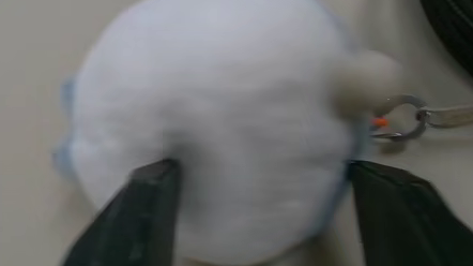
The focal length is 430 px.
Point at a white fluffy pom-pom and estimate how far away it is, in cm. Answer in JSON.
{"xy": [220, 109], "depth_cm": 9.8}
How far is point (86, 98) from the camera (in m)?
0.117
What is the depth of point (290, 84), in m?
0.098
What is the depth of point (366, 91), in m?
0.102
